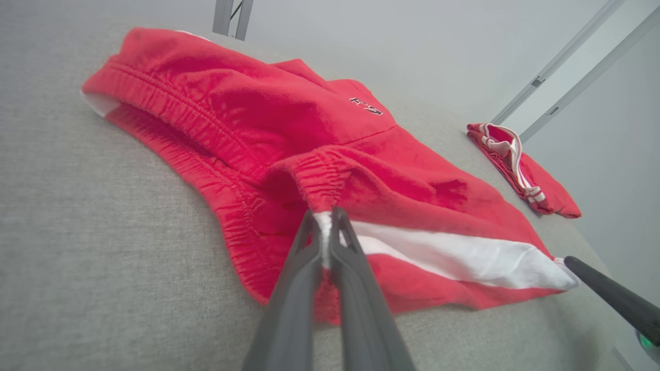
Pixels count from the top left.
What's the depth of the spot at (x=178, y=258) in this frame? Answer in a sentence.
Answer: From where the picture was taken, the spot at (x=178, y=258) is about 11.2 cm away.
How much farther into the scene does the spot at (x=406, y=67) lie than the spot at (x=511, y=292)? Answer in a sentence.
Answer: How much farther the spot at (x=406, y=67) is than the spot at (x=511, y=292) from the camera: 53.3 cm.
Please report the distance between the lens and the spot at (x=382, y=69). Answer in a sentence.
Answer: Relative to the camera, the spot at (x=382, y=69) sits at a depth of 71.1 cm.
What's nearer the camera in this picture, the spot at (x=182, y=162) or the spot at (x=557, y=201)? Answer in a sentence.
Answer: Weighing the spot at (x=182, y=162) against the spot at (x=557, y=201) for camera distance, the nearer is the spot at (x=182, y=162).
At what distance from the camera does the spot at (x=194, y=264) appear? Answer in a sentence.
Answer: From the lens, the spot at (x=194, y=264) is about 11.4 cm away.
